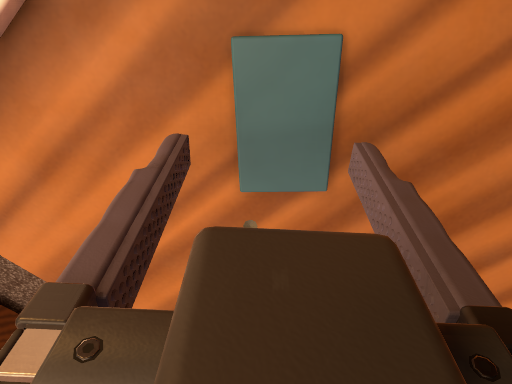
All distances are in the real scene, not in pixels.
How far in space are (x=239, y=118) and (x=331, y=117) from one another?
0.166ft

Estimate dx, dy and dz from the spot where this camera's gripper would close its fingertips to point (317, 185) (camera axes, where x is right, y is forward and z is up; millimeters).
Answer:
(31, 37, -15)

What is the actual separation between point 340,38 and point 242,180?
9.4cm

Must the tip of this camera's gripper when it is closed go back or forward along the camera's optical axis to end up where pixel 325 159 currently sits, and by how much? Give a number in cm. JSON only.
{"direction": "forward", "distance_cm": 2.8}

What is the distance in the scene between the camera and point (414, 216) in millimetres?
110

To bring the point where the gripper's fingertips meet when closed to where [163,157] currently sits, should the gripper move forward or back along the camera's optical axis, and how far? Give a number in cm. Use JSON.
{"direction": "back", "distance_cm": 2.8}

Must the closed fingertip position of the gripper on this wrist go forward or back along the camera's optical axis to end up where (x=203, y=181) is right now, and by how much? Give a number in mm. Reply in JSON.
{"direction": "forward", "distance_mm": 41}

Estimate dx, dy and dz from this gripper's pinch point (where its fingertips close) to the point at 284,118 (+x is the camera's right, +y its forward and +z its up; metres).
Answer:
(0.008, 0.015, 0.021)

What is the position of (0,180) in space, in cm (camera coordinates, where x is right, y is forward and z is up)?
(-16.3, 21.2, 0.7)

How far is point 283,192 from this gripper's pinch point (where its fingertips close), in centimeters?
4.9

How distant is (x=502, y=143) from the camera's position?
0.190 m

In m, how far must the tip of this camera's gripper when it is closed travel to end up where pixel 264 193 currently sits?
0.049

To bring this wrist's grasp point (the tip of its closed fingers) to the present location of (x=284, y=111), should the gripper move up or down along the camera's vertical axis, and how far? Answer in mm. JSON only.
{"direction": "up", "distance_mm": 24}

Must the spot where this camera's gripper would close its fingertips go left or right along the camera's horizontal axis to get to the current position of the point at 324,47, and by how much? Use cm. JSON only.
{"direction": "right", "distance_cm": 2.6}

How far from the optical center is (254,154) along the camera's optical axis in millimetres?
194

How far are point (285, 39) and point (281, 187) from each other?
3.32 inches

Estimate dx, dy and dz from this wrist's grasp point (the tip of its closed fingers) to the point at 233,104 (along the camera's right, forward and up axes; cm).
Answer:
(-2.0, 1.5, 2.9)

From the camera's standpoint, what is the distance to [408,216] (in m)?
0.110

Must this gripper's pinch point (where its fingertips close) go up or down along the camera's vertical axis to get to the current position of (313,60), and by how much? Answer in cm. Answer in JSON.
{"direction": "up", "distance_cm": 4.6}

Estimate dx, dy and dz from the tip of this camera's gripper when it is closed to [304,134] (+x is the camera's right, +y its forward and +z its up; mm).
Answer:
(20, 20, 13)
